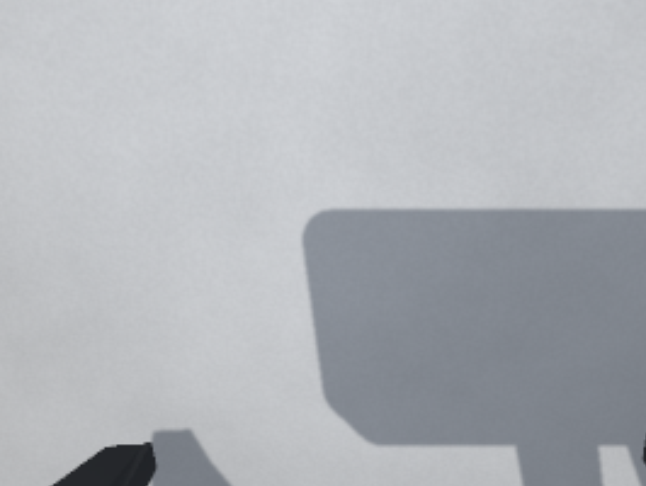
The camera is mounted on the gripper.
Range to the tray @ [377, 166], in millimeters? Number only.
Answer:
73
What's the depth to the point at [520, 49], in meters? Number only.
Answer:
0.063
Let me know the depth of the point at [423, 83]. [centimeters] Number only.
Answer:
6.7
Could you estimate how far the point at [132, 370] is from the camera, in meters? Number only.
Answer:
0.095
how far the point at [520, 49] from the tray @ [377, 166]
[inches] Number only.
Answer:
1.0
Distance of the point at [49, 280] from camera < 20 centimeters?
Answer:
Yes
